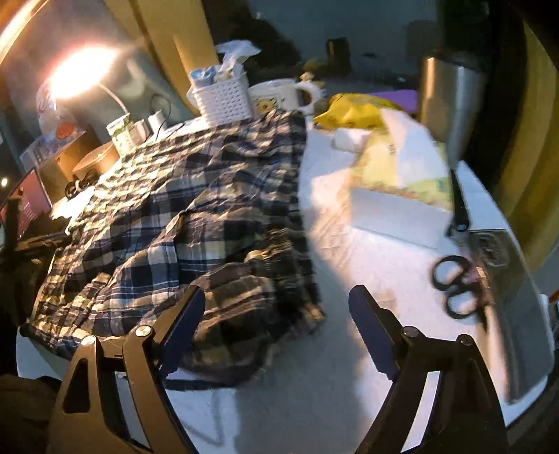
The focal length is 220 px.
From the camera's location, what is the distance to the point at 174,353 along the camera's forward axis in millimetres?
67

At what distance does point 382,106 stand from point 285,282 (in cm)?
27.9

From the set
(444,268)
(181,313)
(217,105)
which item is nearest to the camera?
(181,313)

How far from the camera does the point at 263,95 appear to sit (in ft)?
1.127

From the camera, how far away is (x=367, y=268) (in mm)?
167

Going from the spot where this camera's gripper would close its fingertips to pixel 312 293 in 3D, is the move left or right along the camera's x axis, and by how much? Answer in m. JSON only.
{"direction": "right", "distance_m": 0.025}

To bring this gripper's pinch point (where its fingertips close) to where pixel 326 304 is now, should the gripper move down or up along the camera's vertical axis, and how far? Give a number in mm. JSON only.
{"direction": "down", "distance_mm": 22}

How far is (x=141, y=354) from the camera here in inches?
2.07

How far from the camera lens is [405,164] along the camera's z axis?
147 millimetres

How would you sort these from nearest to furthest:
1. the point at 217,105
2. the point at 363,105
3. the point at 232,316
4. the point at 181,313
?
the point at 181,313
the point at 232,316
the point at 363,105
the point at 217,105

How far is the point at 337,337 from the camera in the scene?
5.41 inches

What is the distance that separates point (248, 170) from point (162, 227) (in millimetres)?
118

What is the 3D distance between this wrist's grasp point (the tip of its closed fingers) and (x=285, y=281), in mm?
15

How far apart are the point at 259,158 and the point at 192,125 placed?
308 mm

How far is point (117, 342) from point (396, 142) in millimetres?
231

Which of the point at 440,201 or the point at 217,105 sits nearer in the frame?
the point at 440,201

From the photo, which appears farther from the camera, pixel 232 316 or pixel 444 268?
pixel 444 268

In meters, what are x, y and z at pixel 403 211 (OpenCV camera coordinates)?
(0.103, -0.014, 0.152)

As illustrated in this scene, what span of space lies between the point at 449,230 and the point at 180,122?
60.2 cm

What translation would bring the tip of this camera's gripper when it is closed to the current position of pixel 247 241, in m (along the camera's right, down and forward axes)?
(-0.024, -0.026, 0.043)

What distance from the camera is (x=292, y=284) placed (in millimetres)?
142

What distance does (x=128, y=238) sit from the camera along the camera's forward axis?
8.58 inches

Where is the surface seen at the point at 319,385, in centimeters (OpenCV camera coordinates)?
(3.0, 10.7, 11.6)

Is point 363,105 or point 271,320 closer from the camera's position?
point 271,320

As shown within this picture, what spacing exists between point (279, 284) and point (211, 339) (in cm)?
5.7

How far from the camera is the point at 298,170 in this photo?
0.270 meters

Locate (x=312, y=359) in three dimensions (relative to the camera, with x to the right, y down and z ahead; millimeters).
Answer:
(26, 93, 130)
